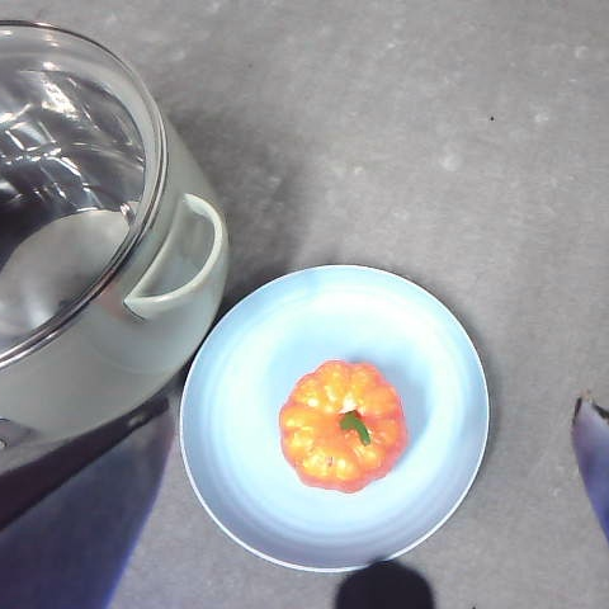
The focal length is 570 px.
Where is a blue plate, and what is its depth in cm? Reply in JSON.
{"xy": [355, 314], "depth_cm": 41.5}
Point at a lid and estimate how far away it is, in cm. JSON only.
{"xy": [62, 126], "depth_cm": 39.5}
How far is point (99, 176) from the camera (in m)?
0.422
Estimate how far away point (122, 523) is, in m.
0.103
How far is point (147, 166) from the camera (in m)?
0.319
